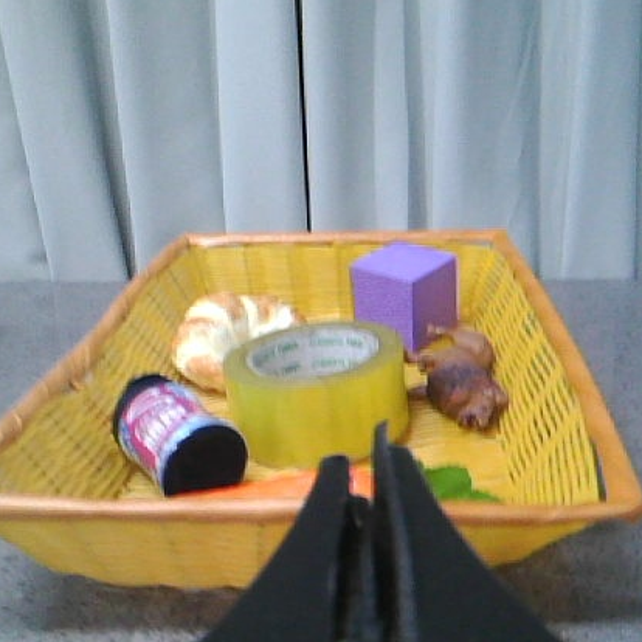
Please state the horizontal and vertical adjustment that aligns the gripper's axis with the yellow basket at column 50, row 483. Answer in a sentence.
The gripper should go 151 millimeters to the left and 142 millimeters down.

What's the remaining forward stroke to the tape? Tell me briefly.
Something like 273 millimeters.

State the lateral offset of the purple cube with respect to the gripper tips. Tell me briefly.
Roughly 31 millimeters to the right.

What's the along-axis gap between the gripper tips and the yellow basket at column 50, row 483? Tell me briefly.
218 millimeters along the approach axis.

